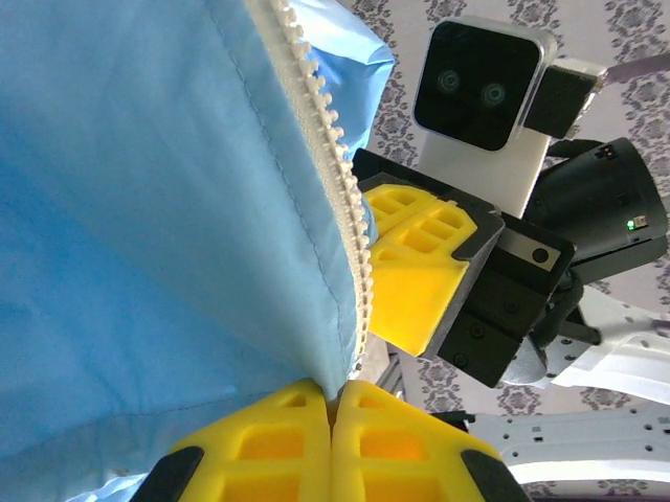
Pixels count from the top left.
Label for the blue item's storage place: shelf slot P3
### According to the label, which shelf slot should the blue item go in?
It should go in shelf slot P3.

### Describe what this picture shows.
Yellow-fingered robot grippers are working on a piece of blue fabric with a white zipper edge, in front of a patterned wall or floor covering.

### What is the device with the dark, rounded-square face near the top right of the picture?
It looks like a camera mounted on the other robot arm.

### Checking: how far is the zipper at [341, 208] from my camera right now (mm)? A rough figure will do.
78 mm

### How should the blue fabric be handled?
Hold it gently near the edge and avoid yanking it, so the fabric and zipper teeth are not damaged.

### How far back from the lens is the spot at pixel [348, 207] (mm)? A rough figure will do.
79 mm

